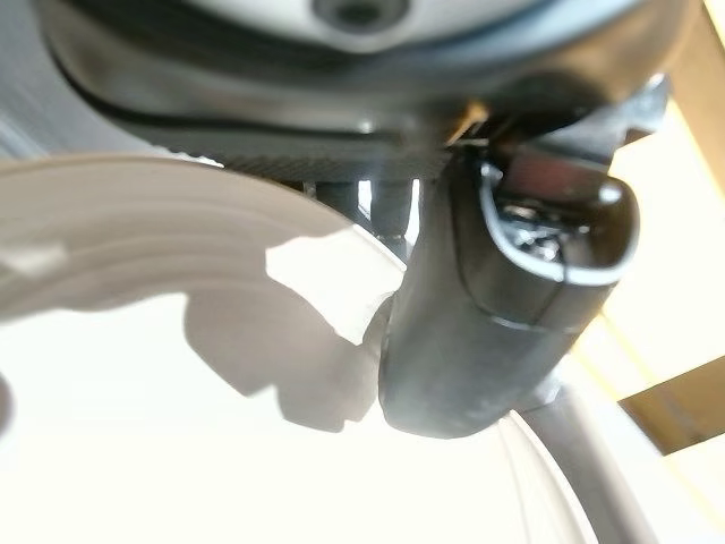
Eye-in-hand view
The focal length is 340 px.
The z-distance from the camera to the surface at x=344, y=337 is four inches.
The surface at x=45, y=314 sits three inches from the camera.
From the viewpoint, the surface at x=193, y=341 is farther than the surface at x=324, y=164 by approximately one inch.
The image puts the surface at x=647, y=102 at a depth of two inches.
The z-distance from the camera to the surface at x=442, y=486 is five inches.
